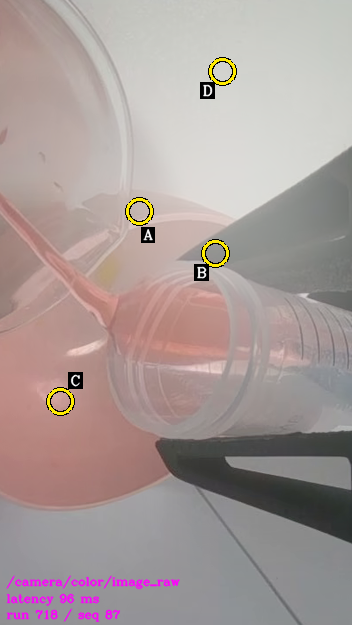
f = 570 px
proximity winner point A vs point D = Point A.
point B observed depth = 10.7 cm.
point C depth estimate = 27.1 cm.
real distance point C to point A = 11.5 cm.
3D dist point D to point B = 18.7 cm.
